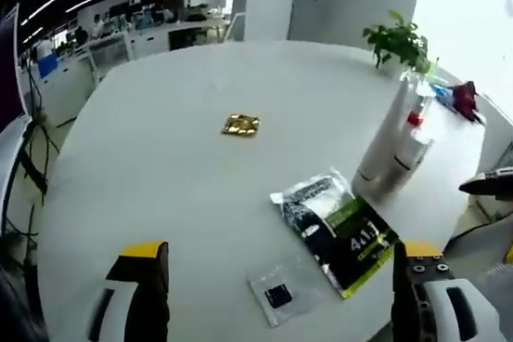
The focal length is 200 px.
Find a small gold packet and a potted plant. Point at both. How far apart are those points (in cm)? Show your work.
Small gold packet: pixel (240, 124), depth ≈ 36.6 cm
Potted plant: pixel (397, 41), depth ≈ 69.2 cm
Difference in the image plane ≈ 80.4 cm
Depth difference = 69.2 - 36.6 = 32.6 cm
Distance = √(difference in the image plane² + depth difference²) = √(80.4² + 32.6²) = 86.8 cm
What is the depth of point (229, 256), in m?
0.193
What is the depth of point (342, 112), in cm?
45.1
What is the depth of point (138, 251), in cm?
7.5
